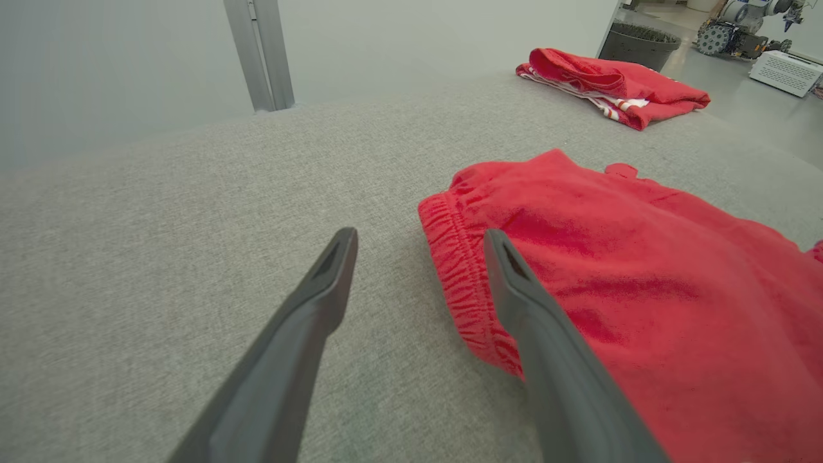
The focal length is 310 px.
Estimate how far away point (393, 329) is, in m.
0.14
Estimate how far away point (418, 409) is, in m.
0.12
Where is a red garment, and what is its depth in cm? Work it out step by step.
Position in the image: (638, 97)
Edge pixels: (531, 52), (679, 114)
Span in pixels = √((679 − 531)² + (114 − 52)²) = 160 px
True span ≈ 19.2 cm
Distance from the camera = focal length × true span ÷ span in pixels = 310 × 19.2 ÷ 160 = 37.2 cm
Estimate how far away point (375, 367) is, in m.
0.13
